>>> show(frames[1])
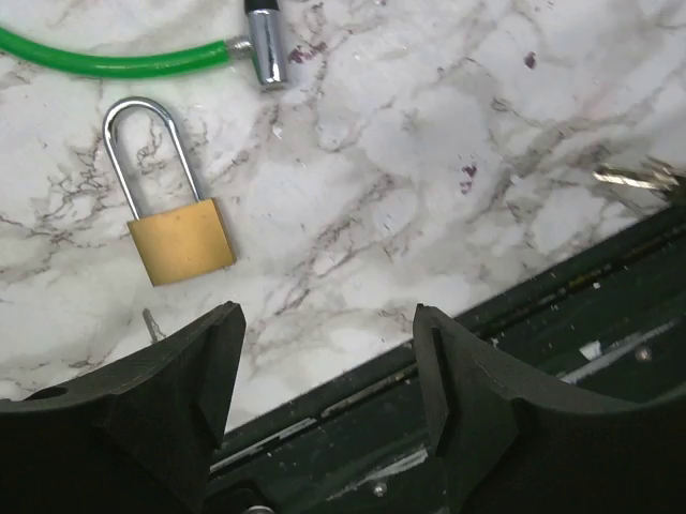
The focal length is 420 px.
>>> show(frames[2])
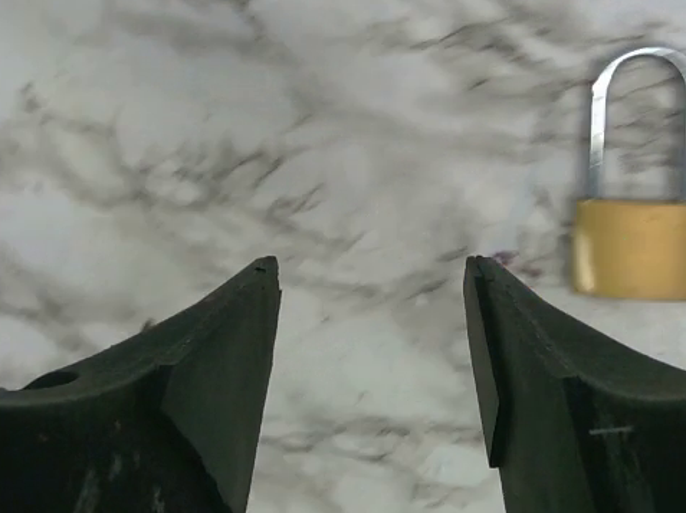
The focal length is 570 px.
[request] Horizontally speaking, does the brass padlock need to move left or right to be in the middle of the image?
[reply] left
